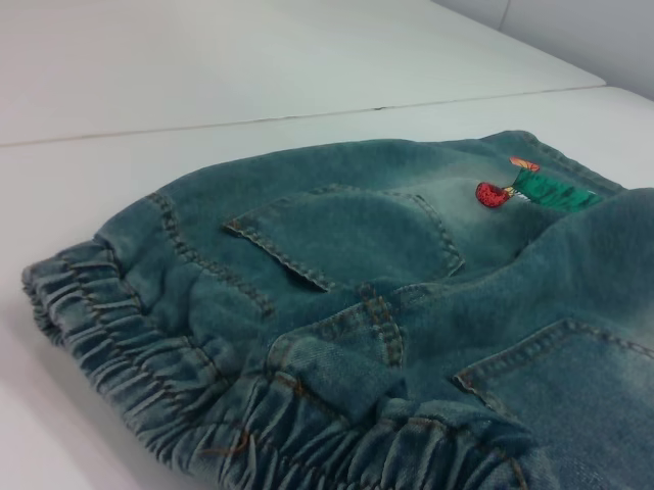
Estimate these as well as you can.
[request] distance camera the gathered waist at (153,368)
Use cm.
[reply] Close to 25.3 cm.
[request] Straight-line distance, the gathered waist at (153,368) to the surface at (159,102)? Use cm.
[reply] Looks like 32.2 cm.
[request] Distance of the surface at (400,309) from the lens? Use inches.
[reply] 12.6 in from the camera.
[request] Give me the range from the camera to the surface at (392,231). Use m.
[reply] 0.412 m.
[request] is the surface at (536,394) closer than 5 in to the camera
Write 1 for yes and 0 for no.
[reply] 0
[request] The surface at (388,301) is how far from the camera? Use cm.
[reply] That's 32.2 cm.
